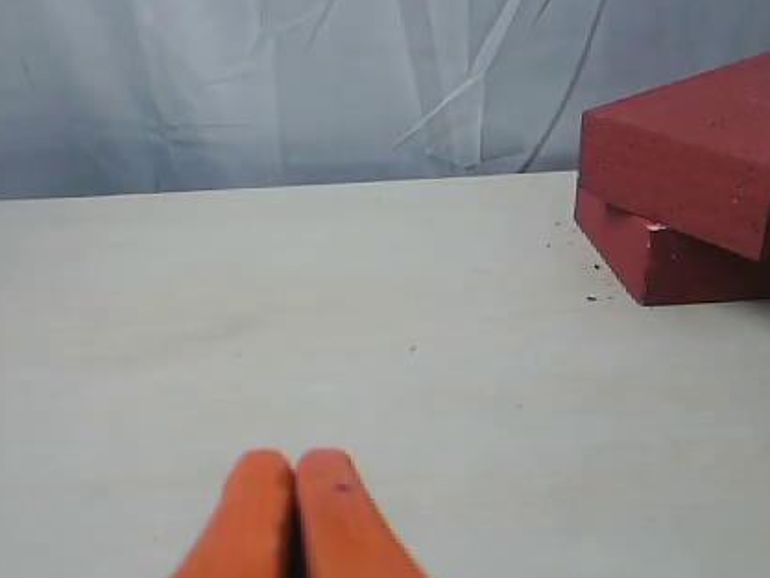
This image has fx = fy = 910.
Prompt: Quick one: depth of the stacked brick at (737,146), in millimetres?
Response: 465mm

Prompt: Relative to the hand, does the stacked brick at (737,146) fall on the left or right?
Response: right

